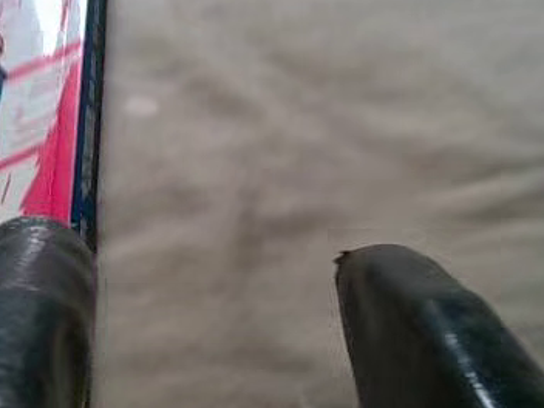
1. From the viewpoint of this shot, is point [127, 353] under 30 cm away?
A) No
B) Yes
B
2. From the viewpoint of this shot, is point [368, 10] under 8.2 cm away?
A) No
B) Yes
A
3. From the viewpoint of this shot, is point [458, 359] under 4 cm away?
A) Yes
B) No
B
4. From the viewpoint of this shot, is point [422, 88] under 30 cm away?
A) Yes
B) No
A
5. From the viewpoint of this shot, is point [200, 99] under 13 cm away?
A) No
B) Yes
A
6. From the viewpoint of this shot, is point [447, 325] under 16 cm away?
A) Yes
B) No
A
